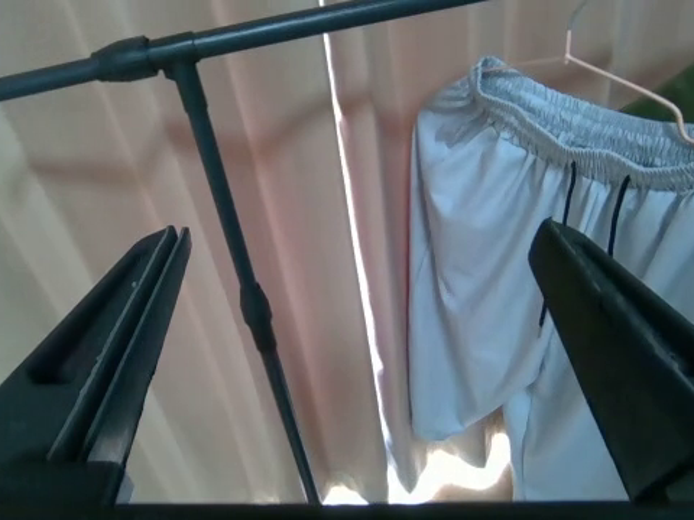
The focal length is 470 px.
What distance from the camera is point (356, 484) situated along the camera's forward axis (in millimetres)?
1074

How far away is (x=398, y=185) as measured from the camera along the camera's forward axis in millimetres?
643

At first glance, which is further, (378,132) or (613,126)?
(378,132)

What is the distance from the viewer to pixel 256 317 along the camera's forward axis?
0.377 meters

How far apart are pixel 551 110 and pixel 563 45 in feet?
0.732

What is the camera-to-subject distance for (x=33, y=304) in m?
0.637

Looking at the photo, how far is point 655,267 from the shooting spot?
1.308 feet

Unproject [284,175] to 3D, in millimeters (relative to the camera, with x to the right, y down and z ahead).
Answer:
(-82, -109, 607)

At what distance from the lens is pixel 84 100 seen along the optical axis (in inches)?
19.87

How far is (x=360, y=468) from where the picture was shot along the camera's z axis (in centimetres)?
104.3

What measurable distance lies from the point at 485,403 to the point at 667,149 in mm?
448

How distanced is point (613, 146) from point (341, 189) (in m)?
0.329

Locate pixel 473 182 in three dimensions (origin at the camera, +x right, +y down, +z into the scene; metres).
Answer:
(0.130, -0.080, 0.495)

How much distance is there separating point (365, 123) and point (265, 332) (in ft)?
1.024

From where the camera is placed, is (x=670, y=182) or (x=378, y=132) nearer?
(x=670, y=182)

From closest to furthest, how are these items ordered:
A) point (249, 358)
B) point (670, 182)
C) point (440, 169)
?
1. point (670, 182)
2. point (440, 169)
3. point (249, 358)

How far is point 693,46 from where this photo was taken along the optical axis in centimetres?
62.1

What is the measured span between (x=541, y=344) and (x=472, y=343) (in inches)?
4.07

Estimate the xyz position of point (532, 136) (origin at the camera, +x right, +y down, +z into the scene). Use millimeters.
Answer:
(167, -112, 435)

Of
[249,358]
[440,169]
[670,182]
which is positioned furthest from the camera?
[249,358]

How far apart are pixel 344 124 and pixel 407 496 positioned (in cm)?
88.1

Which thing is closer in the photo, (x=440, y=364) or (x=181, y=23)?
(x=181, y=23)

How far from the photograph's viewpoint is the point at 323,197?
635mm
